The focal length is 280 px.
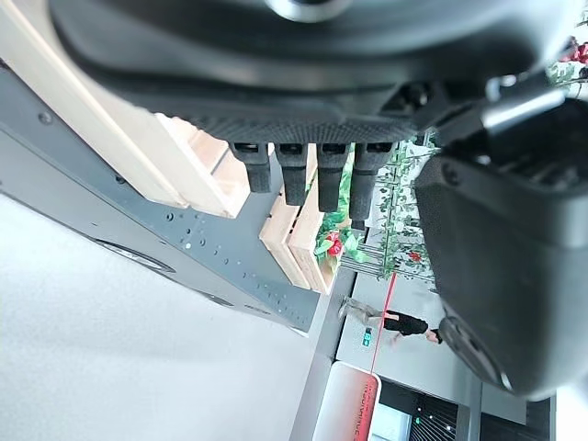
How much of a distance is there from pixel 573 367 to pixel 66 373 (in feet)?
3.459

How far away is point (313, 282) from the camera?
2.798 feet

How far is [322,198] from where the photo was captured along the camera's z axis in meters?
0.165

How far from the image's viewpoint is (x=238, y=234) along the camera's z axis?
601mm

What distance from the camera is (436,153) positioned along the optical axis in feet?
0.245

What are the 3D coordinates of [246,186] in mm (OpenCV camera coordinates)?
(-80, -58, 365)

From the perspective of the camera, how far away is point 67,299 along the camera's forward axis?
0.722 metres

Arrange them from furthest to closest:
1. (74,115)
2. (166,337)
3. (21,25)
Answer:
(166,337) > (74,115) > (21,25)

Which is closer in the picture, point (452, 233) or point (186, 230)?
point (452, 233)

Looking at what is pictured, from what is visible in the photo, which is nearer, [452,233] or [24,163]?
[452,233]

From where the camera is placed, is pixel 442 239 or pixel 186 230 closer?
pixel 442 239

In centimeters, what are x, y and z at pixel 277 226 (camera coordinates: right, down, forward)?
(-7.4, -0.8, 68.7)

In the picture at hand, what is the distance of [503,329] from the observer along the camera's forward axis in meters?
0.075

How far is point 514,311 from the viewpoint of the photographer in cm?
7.0

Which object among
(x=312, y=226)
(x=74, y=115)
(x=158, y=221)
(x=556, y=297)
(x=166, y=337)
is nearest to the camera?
(x=556, y=297)

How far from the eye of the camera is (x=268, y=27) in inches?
1.71

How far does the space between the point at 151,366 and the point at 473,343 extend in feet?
3.953

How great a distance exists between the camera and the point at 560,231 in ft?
0.178

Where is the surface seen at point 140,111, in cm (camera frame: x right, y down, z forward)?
(-12.5, -8.8, 20.7)

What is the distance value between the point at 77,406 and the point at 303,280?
74.6cm

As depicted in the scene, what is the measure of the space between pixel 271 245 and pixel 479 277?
24.89 inches

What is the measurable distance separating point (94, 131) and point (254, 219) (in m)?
0.421

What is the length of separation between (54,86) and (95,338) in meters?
0.845
